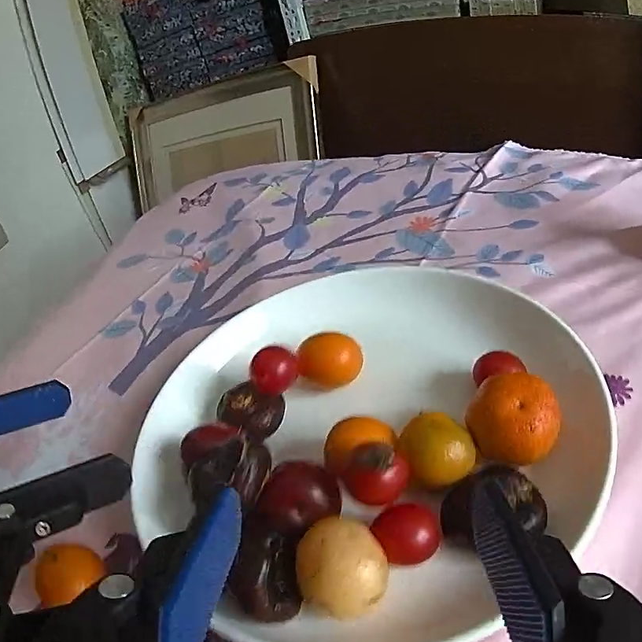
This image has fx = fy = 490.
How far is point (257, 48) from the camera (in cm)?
113.3
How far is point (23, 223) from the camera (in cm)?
108.7
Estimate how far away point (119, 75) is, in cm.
121.8
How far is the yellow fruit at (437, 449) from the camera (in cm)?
22.9
